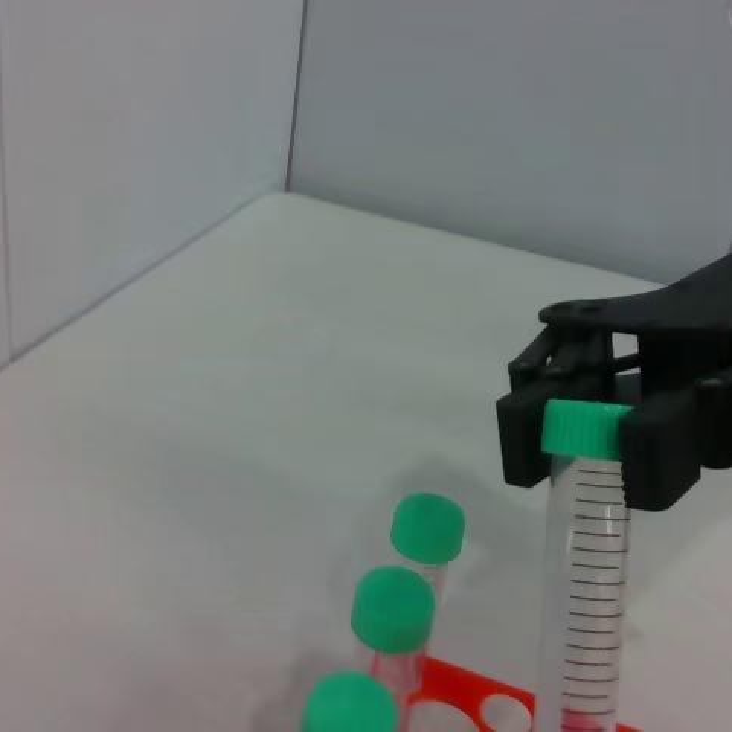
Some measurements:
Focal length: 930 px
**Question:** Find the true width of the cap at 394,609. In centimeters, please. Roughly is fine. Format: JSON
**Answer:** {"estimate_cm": 2}

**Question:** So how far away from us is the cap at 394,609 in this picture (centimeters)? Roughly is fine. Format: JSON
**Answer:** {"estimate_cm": 23}

